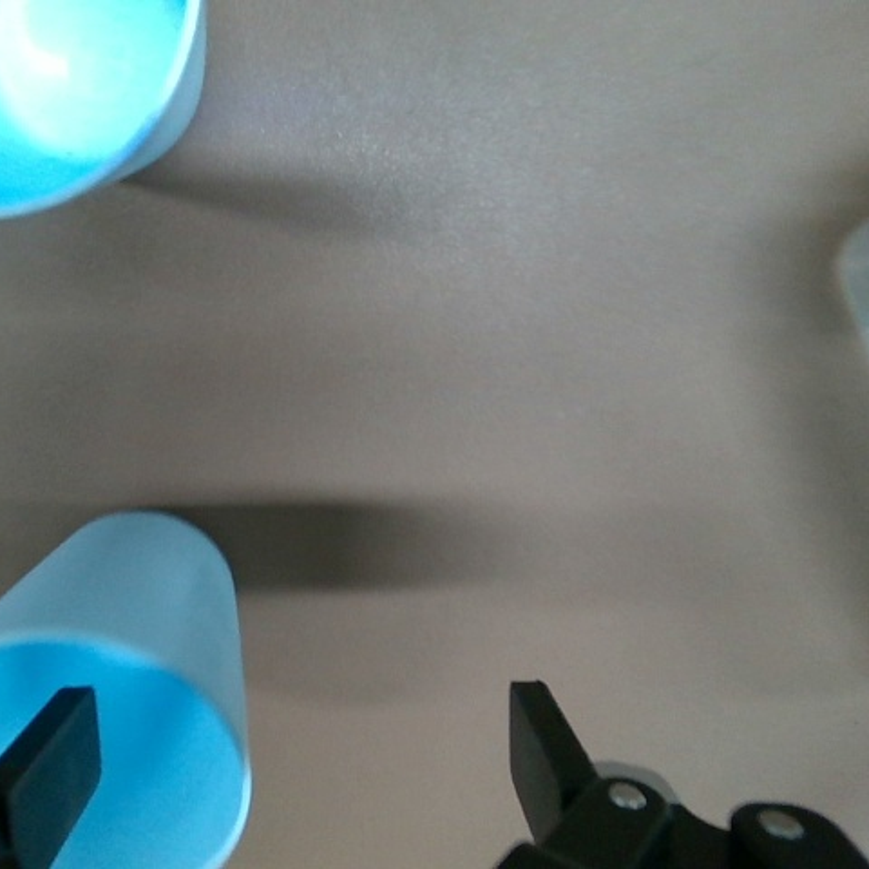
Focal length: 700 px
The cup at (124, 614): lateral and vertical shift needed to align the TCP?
4.3 cm left / 1.8 cm up
